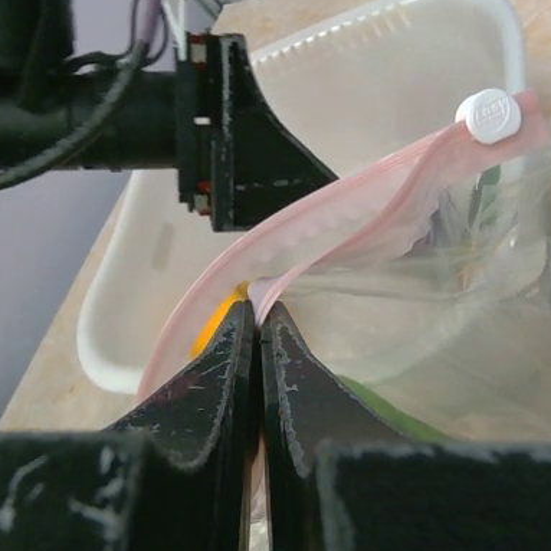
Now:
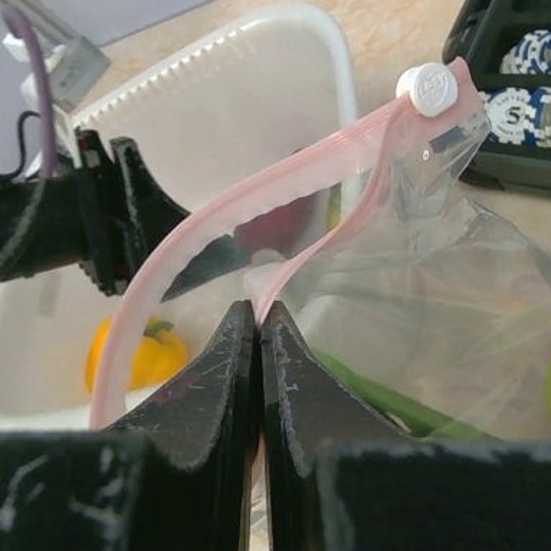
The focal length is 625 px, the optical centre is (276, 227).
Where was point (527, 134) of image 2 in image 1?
out of view
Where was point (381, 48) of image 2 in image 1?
[542, 38]
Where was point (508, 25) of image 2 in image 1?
out of view
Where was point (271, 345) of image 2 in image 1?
on the gripper
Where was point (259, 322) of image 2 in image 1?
on the gripper
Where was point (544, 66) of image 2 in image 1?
out of view
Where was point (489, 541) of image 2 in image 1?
on the gripper
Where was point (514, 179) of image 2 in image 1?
out of view
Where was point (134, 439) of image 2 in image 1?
on the gripper
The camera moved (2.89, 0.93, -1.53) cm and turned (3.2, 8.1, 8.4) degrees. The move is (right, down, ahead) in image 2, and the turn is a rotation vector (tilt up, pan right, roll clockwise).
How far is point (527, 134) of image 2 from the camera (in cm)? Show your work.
Same point in image 1: out of view, so can't triangulate
Depth by eye ≈ 38.6 cm
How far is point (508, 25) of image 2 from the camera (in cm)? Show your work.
Same point in image 1: out of view, so can't triangulate
Depth by eye ≈ 44.0 cm
